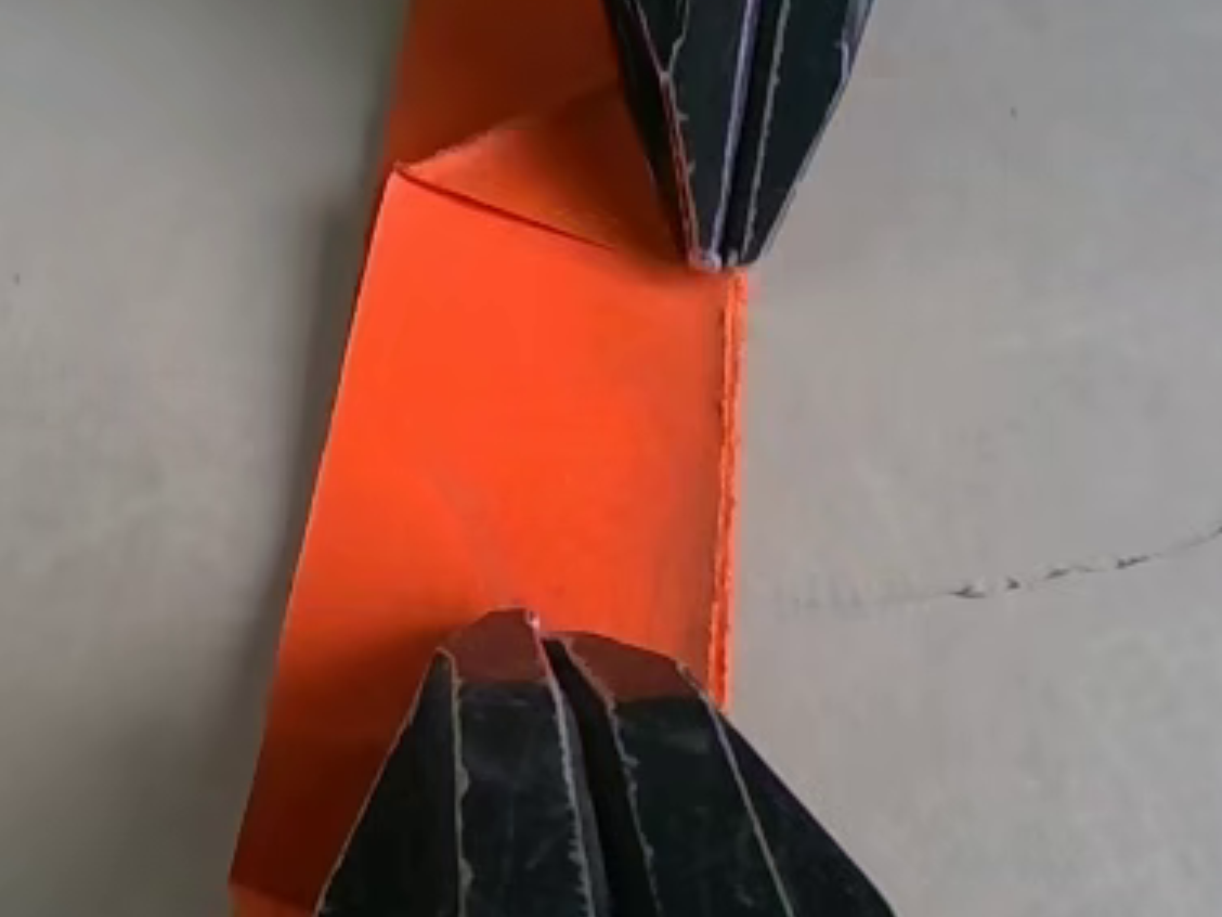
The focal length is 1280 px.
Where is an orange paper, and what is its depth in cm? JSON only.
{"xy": [531, 453], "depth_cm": 11.4}
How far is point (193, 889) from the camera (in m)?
0.097
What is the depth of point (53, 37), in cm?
13.4
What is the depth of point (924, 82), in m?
0.140
